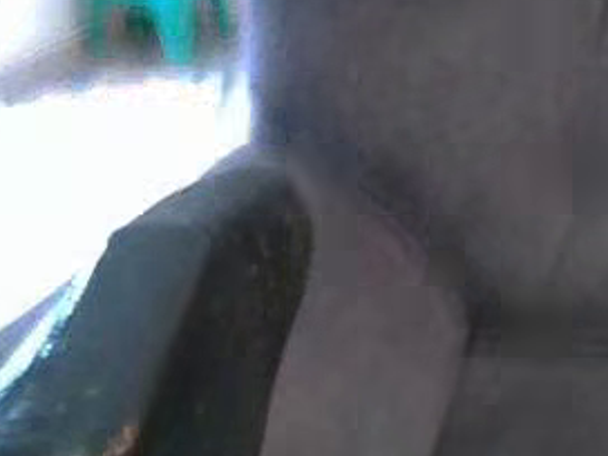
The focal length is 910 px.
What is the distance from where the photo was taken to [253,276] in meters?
0.083

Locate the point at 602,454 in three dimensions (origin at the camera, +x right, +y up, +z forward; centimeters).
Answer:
(20.2, -15.3, 59.5)

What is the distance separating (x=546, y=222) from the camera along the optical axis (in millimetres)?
716

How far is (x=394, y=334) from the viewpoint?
25.78 inches

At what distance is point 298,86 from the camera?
0.777 metres

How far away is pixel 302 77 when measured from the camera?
77.2cm

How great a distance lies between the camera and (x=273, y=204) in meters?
0.091

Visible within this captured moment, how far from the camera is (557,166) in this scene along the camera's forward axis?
70.7 centimetres

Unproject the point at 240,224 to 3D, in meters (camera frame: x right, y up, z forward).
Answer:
(-0.005, 0.001, 0.081)

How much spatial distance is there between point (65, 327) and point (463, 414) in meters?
0.632

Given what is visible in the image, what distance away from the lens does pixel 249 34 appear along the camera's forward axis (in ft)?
2.692

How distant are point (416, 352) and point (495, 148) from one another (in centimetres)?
17.9

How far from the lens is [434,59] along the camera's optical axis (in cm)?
72.6

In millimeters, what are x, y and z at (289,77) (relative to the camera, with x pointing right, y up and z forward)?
(-11, 132, 782)

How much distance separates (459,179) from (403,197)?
0.050 m

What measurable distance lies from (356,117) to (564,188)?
7.19 inches
